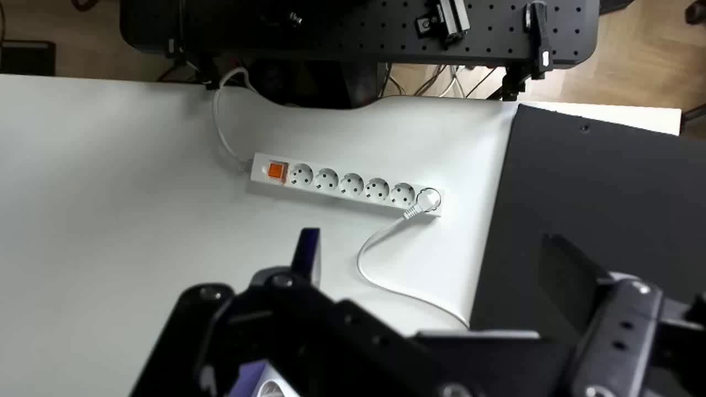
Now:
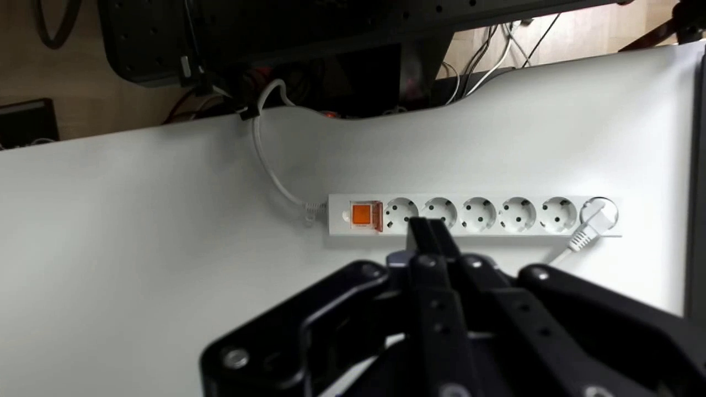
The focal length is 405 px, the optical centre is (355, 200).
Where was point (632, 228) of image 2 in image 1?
[451, 213]
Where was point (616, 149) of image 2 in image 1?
[454, 161]
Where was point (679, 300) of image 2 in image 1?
[478, 265]
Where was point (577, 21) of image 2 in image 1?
hidden
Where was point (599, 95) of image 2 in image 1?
[449, 123]
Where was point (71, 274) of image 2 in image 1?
[56, 177]
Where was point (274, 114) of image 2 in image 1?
[231, 90]
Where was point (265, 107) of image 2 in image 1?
[226, 84]
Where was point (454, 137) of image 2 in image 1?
[351, 132]
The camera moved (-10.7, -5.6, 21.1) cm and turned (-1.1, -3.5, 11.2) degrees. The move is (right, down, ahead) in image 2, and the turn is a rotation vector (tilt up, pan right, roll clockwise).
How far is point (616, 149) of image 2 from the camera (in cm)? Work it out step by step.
Same point in image 1: (454, 161)
Lens distortion: small
Corrected for the turn = (454, 161) rotated by (1.1, 3.5, -11.2) degrees = (470, 131)
Disparity in x = 470 - 616 = -146 px
Pixels from centre = 470 - 355 = 115 px
Depth = (focal length * move right - pixels from centre * move ahead) / disparity = (405 * (-10.7) - 115 * 21.1) / (-146) = (-4333.5 - 2426.5) / (-146) = -6760 / (-146) = 46.3 cm
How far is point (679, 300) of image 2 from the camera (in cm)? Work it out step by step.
Same point in image 1: (478, 265)
Lens distortion: small
Corrected for the turn = (478, 265) rotated by (1.1, 3.5, -11.2) degrees = (515, 230)
Disparity in x = 515 - 679 = -164 px
Pixels from centre = 515 - 355 = 160 px
Depth = (focal length * move right - pixels from centre * move ahead) / disparity = (405 * (-10.7) - 160 * 21.1) / (-164) = (-4333.5 - 3376) / (-164) = -7709.5 / (-164) = 47.0 cm
